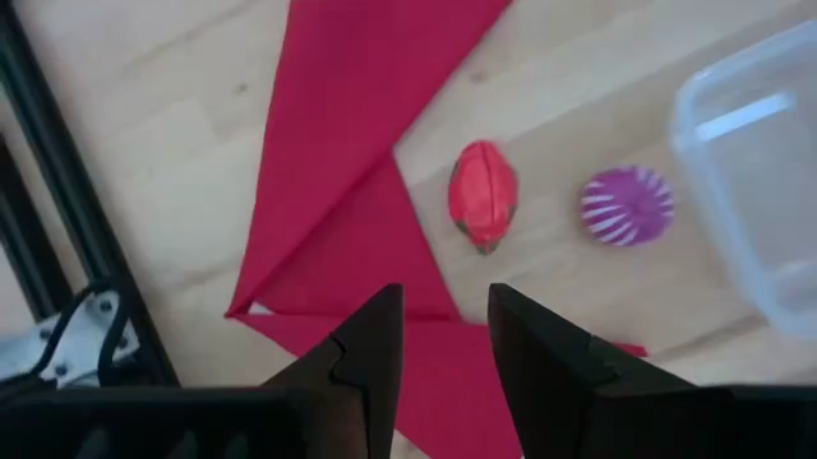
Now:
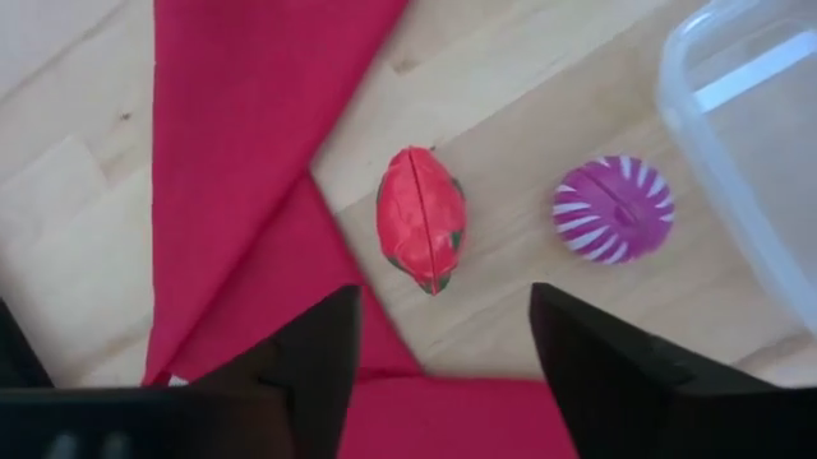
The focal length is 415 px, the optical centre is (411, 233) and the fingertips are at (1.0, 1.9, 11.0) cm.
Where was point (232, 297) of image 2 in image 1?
[315, 246]
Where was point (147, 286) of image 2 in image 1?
[244, 227]
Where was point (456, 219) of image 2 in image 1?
[512, 197]
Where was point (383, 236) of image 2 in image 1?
[453, 205]
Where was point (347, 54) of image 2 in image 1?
[438, 63]
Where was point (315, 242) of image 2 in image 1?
[391, 208]
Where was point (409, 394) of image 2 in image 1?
[451, 335]
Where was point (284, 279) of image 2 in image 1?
[361, 235]
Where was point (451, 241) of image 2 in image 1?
[507, 213]
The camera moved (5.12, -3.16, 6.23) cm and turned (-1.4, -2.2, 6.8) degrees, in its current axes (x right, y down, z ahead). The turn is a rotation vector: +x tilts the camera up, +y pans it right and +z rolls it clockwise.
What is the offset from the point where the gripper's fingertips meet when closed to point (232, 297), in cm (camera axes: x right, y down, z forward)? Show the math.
Match in image 1: (315, 246)
Lens distortion: small
Without the rotation = (315, 246) rotated by (1.4, 2.2, -6.8) degrees = (333, 246)
Shift in x = 333 - 232 = 101 px
Pixels from centre = 333 - 411 = -78 px
Depth = (focal length * move right - pixels from centre * move ahead) / shift = (415 * 5.12 - (-78) * 6.23) / 101 = (2124.8 - (-485.94)) / 101 = 2610.74 / 101 = 25.8 cm
Right of the camera = (x - centre x) * depth / focal length = (232 - 411) * 25.8 / 415 = -11.1 cm
Down from the camera = (y - centre y) * depth / focal length = (297 - 233) * 25.8 / 415 = 4.0 cm
Offset = (right, down, depth) - fingertips = (-11.1, 4.0, 25.8) - (1.0, 1.9, 11.0) = (-12.1, 2.1, 14.8) cm
Is that point where the fingertips would close? no
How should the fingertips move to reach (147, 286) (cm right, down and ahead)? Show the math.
Match in image 1: (244, 227)
Lens distortion: small
Without the rotation = (244, 227) rotated by (1.4, 2.2, -6.8) degrees = (262, 236)
Shift in x = 262 - 147 = 115 px
Pixels from centre = 262 - 411 = -149 px
Depth = (focal length * move right - pixels from centre * move ahead) / shift = (415 * 5.12 - (-149) * 6.23) / 115 = (2124.8 - (-928.27)) / 115 = 3053.07 / 115 = 26.5 cm
Right of the camera ≈ -17.1 cm
Down from the camera ≈ 3.4 cm
Offset = (right, down, depth) - fingertips = (-17.1, 3.4, 26.5) - (1.0, 1.9, 11.0) = (-18.1, 1.5, 15.5) cm
Is that point where the fingertips would close? no
